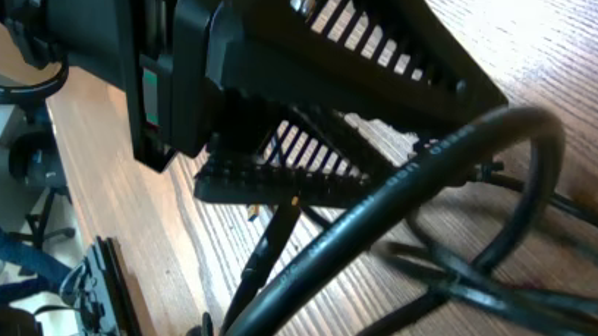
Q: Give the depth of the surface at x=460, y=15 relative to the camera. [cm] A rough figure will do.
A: 30 centimetres
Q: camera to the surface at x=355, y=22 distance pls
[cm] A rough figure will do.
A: 14 centimetres
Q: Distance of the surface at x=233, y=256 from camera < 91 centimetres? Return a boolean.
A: true
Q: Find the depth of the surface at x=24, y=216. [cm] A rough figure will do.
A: 243 centimetres
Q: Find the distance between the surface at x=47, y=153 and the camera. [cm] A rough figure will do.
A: 212 centimetres
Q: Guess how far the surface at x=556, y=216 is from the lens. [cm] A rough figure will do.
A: 24 centimetres
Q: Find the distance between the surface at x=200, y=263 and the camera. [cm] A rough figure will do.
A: 41 centimetres
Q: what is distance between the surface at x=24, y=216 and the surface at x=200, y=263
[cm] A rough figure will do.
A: 249 centimetres
